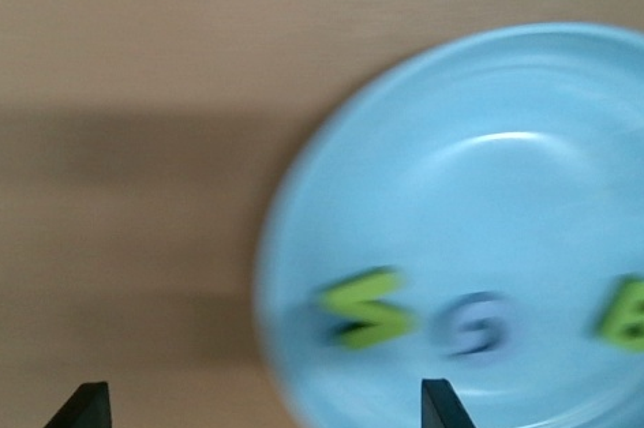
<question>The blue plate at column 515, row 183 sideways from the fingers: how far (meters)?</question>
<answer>0.097m to the right.</answer>
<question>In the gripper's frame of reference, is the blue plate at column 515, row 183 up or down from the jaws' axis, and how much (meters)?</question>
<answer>Go 0.060m up.</answer>
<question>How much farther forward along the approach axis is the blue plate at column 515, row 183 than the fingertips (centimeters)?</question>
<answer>About 5.3cm along the axis.</answer>
